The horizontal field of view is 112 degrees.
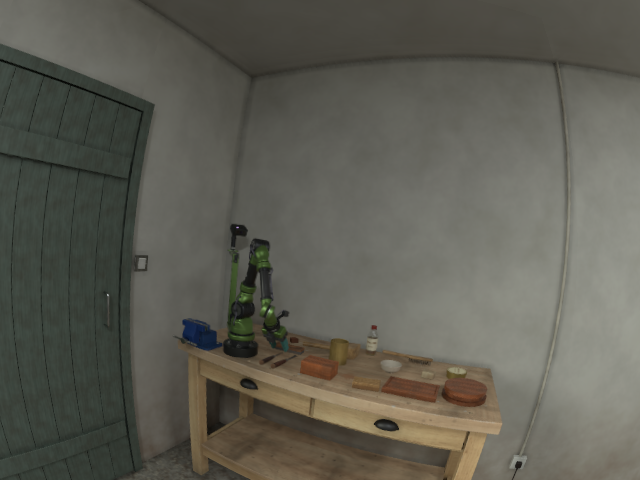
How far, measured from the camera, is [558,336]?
132.2 cm

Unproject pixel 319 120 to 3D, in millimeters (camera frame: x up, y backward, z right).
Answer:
(738, -1936, -3)

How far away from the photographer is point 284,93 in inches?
80.89

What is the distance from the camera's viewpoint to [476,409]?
1019 millimetres

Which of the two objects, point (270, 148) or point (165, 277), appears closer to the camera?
point (165, 277)

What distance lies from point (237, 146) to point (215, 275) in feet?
2.930

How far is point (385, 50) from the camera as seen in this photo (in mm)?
1674

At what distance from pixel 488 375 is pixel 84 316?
75.61 inches

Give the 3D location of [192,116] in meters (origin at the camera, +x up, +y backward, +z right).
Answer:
(0.728, -1.741, -0.752)

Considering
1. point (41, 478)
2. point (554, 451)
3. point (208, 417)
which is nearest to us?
point (41, 478)

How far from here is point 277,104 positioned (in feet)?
6.796

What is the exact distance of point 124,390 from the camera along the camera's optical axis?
1.367 meters

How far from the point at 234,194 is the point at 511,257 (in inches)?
68.93

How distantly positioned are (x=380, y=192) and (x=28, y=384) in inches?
77.95

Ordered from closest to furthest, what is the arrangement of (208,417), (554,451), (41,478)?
(41,478) → (554,451) → (208,417)

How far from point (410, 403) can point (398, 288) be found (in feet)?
2.302

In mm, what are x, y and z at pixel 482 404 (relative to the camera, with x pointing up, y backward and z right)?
(-640, -1056, 632)

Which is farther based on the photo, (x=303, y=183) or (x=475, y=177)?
(x=303, y=183)

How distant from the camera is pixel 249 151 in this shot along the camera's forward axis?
7.024 ft

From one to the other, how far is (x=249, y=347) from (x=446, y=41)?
187.8cm

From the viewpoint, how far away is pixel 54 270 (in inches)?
41.27

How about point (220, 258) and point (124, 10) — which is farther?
point (220, 258)

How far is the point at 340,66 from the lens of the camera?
6.219 ft
